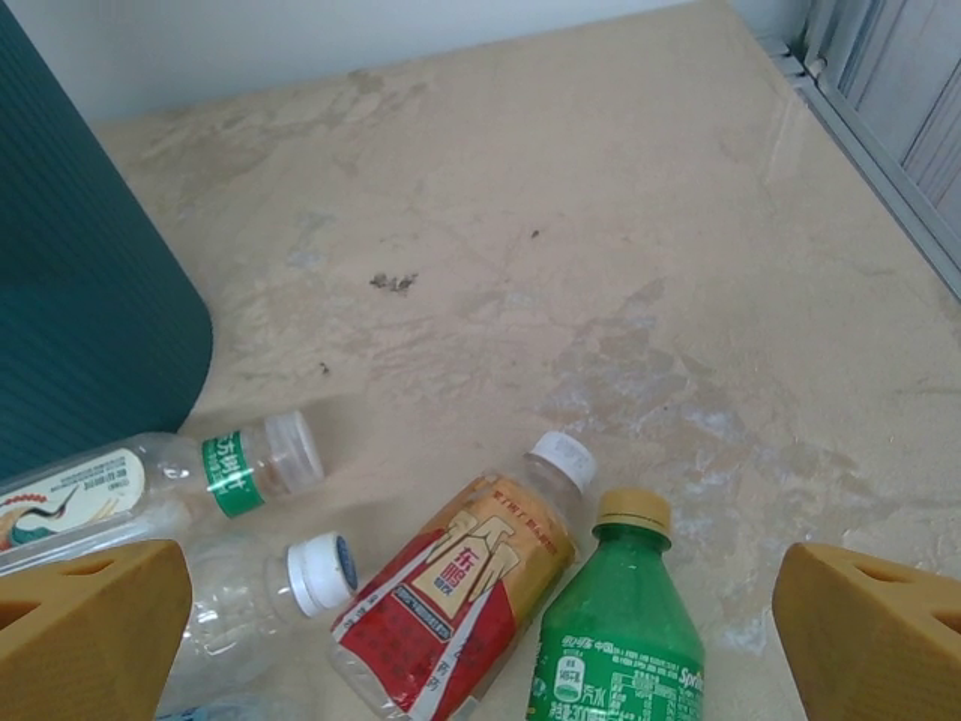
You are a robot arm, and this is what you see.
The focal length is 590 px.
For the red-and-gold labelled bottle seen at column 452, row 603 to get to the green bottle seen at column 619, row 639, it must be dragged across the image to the right.
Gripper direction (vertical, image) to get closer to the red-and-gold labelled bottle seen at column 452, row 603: down.
